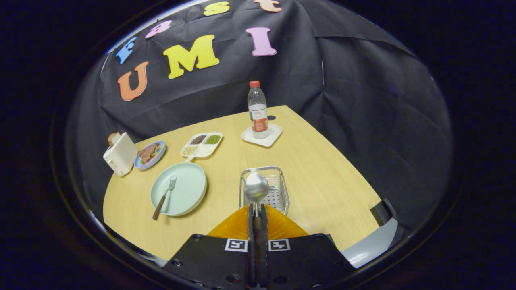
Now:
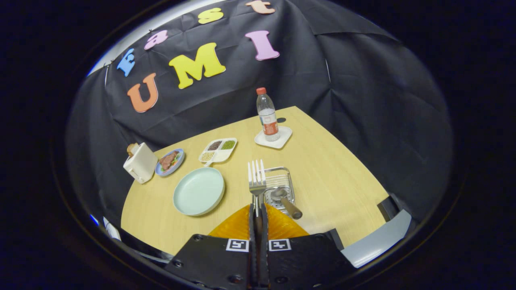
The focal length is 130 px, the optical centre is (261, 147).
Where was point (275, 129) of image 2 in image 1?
[264, 126]
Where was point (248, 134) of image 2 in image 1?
[234, 129]
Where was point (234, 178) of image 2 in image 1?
[217, 176]
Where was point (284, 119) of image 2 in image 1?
[274, 117]
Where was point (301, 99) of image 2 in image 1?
[292, 99]
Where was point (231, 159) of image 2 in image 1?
[215, 155]
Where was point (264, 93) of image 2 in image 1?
[257, 86]
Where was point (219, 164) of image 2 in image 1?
[202, 160]
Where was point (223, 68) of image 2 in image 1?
[217, 61]
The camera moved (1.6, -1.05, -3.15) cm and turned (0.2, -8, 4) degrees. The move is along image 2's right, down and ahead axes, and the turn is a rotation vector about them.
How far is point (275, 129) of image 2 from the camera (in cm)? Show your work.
In image 1: (264, 126)
Lens distortion: small
With the camera's turn undone = (264, 126) rotated by (-0.2, 8, -4) degrees = (281, 125)
Disparity in x = 281 − 275 = 6 px, too small to triangulate
Estimated depth ≈ 47.8 cm
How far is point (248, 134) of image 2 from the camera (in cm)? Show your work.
In image 1: (234, 129)
Lens distortion: small
With the camera's turn undone = (234, 129) rotated by (-0.2, 8, -4) degrees = (251, 131)
Disparity in x = 251 − 248 = 3 px, too small to triangulate
Estimated depth ≈ 62.3 cm
